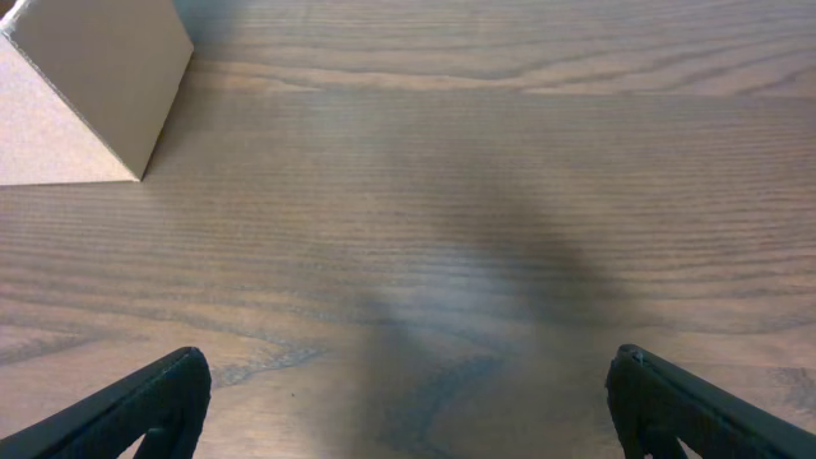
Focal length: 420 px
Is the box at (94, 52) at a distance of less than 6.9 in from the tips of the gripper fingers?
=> no
